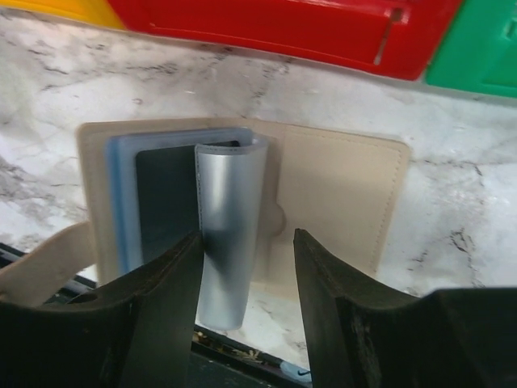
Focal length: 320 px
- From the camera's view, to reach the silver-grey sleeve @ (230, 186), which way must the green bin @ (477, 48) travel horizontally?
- Left
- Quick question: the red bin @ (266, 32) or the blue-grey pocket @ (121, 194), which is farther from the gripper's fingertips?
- The red bin
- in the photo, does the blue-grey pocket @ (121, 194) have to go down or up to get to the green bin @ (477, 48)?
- Up
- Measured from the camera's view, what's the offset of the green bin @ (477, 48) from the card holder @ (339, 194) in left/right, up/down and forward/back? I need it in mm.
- Right: 20 mm, up: 41 mm, back: 76 mm
